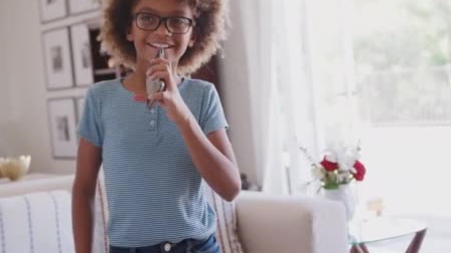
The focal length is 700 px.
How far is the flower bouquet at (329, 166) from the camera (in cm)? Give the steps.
Endpoints: (299, 147), (364, 179)
Real span ~ 27.1 cm
Apparent span = sqrt((364 - 299)**2 + (179 - 147)**2) = 72 px
Depth = focal length * real span / apparent span = 700 * 27.1 / 72 = 263.5 cm
